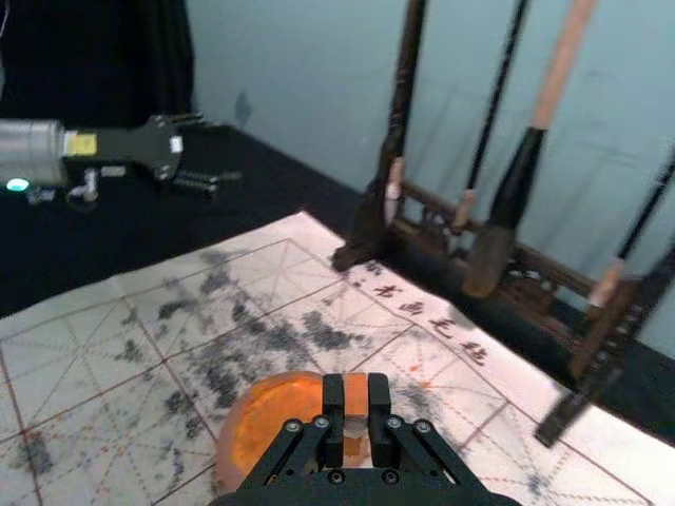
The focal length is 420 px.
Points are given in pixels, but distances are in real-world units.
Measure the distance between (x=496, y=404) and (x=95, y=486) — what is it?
28.4 cm

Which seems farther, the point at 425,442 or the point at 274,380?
the point at 274,380

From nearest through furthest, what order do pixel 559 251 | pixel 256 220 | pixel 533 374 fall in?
pixel 533 374, pixel 559 251, pixel 256 220

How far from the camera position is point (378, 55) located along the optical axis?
0.54 m

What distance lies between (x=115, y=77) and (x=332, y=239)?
709 millimetres

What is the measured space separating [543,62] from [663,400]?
0.32 metres

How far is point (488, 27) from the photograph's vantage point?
0.42 meters

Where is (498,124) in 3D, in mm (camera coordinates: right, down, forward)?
(176, -138, 445)

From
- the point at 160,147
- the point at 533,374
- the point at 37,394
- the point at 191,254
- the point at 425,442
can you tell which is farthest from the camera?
the point at 191,254

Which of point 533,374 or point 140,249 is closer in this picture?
point 533,374

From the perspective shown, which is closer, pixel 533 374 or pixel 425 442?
pixel 425 442

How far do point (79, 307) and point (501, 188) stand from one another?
38.1cm

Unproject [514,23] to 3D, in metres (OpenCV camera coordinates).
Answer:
(0.120, -0.154, 0.276)

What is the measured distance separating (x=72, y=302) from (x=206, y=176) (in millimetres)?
175

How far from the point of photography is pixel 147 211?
541mm

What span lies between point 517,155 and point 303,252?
0.873ft

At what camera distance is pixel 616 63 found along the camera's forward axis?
351 mm

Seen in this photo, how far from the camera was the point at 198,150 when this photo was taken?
28.80 inches

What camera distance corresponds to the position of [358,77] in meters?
0.58

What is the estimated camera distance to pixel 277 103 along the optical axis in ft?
2.41

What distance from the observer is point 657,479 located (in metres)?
0.28

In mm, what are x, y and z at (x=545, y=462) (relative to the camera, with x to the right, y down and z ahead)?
(148, 147, 289)

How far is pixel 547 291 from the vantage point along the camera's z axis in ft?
1.05
